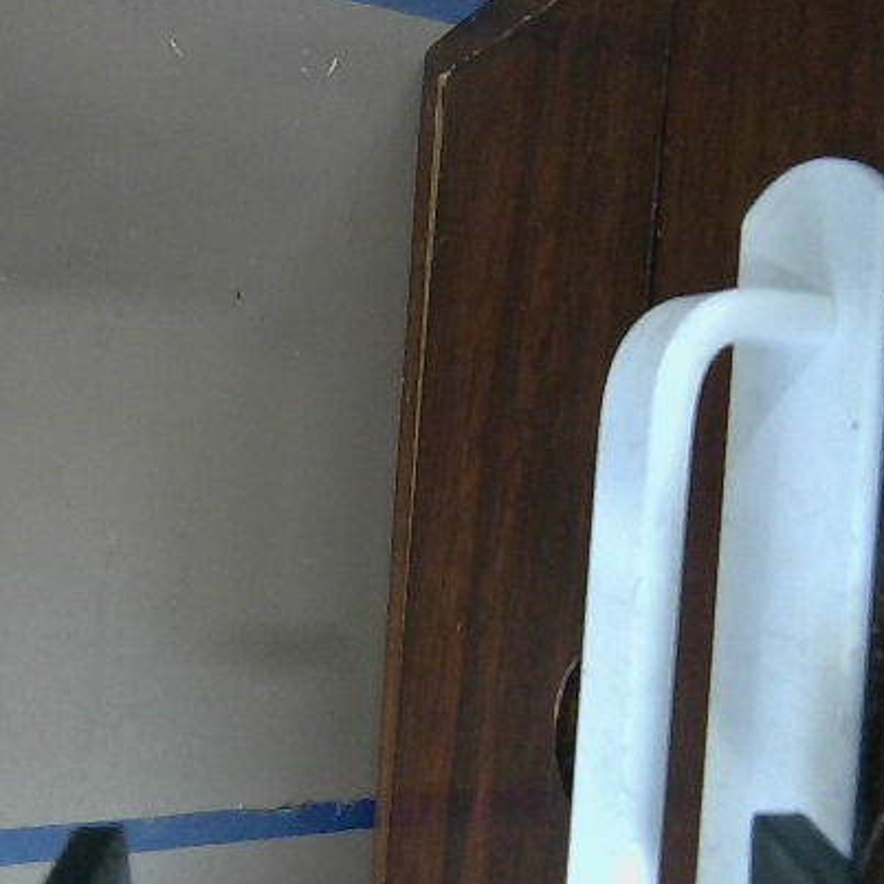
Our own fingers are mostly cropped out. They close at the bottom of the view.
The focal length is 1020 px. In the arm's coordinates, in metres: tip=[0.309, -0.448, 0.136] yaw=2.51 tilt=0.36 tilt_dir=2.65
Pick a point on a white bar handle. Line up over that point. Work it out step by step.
White bar handle: pixel (803, 324)
Where the gripper would land: (227, 656)
Offset right in the picture ≈ 0.047 m
Offset up in the picture ≈ 0.079 m
Picture right, in the arm's axes = (cos(yaw), sin(yaw)) = (cos(2.51), sin(2.51)) = (-0.807, 0.590)
Picture up, in the arm's axes = (-sin(yaw), cos(yaw)) = (-0.590, -0.807)
Move = offset right × picture right + offset up × picture up = 0.047 × (-0.807, 0.590) + 0.079 × (-0.590, -0.807) = (-0.085, -0.036) m
Target = tip + move = (0.309, -0.448) + (-0.085, -0.036) = (0.224, -0.484) m
Distance to move = √((-0.085)² + (-0.036)²) = 0.092 m
Already lined up (within 0.02 m)? 0.092 ≥ 0.02, so no
